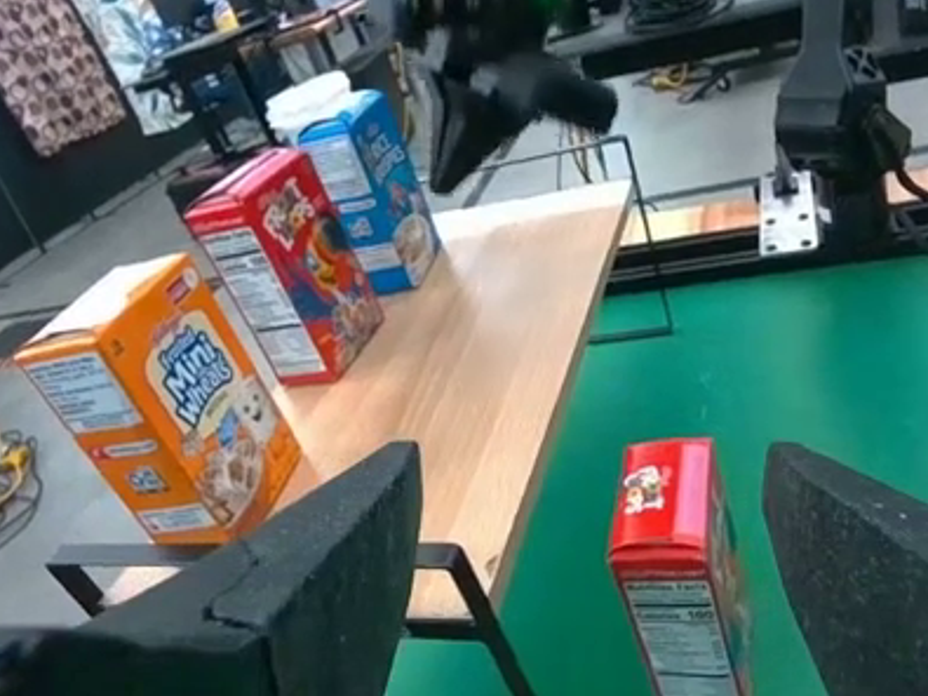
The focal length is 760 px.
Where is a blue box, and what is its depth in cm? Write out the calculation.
Location: (355, 146)
Edges: (332, 103), (424, 278)
Size in the image = √((424 − 332)² + (278 − 103)²) = 198 px
Real size ≈ 13.4 cm
Depth = focal length × real size / size in the image = 760 × 13.4 / 198 = 51.4 cm
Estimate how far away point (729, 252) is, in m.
0.728
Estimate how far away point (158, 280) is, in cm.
32.4
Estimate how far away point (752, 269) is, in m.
0.693
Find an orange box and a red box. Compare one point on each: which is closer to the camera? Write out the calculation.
Orange box: at (139, 370), depth ≈ 30.5 cm
Red box: at (266, 226), depth ≈ 41.3 cm
Depths: 30.5 < 41.3
Closer: orange box
